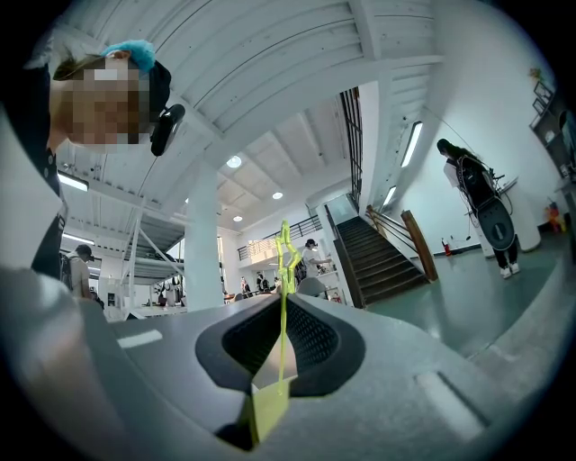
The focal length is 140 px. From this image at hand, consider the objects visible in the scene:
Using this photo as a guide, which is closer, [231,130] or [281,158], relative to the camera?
[231,130]

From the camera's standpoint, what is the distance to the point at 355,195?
543.7cm

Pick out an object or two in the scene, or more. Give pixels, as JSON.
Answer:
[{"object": "thin yellow-green star stick", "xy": [286, 256]}]

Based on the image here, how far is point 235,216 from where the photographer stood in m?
8.280

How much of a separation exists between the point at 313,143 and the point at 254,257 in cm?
675.7

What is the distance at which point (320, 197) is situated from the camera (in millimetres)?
7574

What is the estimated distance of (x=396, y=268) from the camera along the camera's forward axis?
7.075ft

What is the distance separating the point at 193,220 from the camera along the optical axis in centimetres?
113.7

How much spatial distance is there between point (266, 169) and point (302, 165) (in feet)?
6.238

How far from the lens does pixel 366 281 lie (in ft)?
7.695

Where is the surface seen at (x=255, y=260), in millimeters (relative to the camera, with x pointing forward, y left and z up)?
(7634, 1760, -1910)

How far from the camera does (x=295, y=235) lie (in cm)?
705.6

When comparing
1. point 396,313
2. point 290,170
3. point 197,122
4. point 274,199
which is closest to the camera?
point 197,122

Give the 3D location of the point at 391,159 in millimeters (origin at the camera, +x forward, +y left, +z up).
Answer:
(2428, -2378, 1531)

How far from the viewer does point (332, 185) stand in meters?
6.765

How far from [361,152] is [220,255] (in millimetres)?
7942

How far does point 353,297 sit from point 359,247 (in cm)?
203.5

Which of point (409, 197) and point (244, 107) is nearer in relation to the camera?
point (244, 107)
